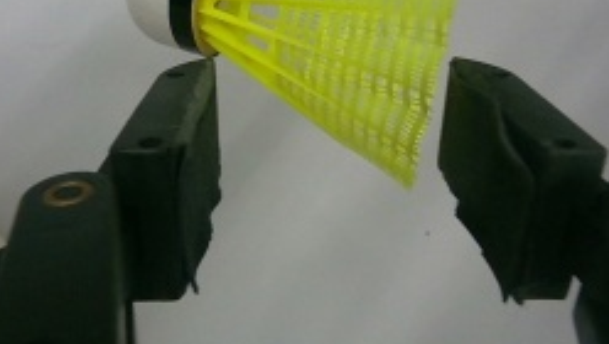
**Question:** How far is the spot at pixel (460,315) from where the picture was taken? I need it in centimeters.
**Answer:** 22.6

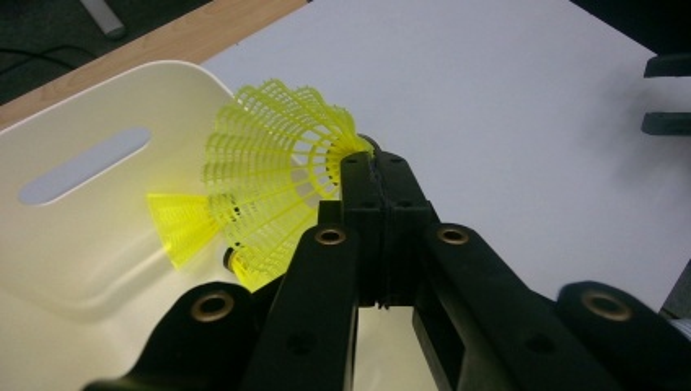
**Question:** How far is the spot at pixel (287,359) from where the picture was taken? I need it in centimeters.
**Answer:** 5.0

